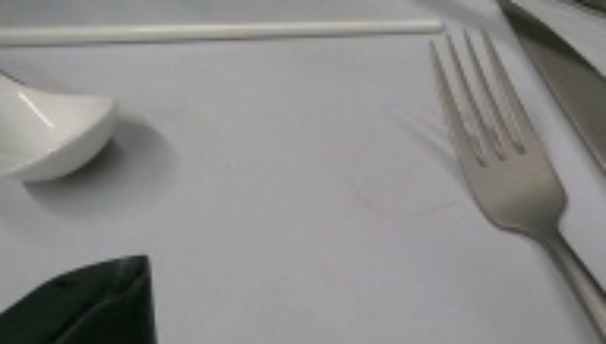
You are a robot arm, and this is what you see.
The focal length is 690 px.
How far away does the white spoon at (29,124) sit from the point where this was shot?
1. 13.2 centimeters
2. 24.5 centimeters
2.
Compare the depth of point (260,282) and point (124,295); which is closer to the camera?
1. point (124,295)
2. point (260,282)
1.
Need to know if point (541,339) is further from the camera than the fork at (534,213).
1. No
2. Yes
1.
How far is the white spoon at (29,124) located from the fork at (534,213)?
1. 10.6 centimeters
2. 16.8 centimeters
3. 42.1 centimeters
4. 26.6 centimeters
2.
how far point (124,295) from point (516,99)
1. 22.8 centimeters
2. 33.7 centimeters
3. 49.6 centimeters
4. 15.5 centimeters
4.
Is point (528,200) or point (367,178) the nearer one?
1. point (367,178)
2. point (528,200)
2.
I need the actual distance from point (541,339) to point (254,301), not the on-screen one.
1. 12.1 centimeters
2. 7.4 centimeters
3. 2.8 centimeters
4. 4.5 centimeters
2.
